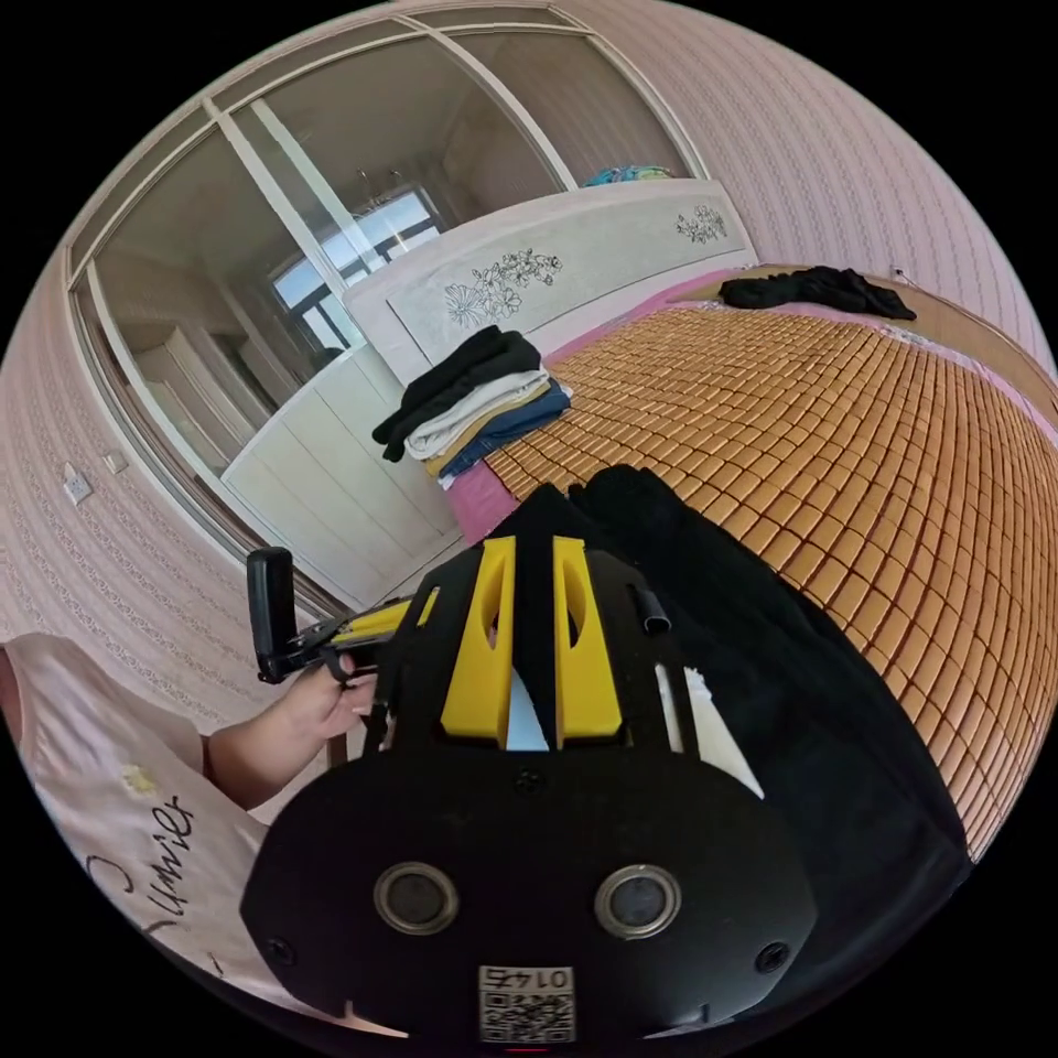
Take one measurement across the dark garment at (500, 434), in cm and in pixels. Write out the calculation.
True size ~ 29.3 cm
Edges: (438, 476), (564, 392)
Size in the image = sqrt((564 - 438)**2 + (476 - 392)**2) = 151 px
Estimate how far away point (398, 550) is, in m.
1.29
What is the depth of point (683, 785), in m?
0.04
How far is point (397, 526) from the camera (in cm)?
123.3
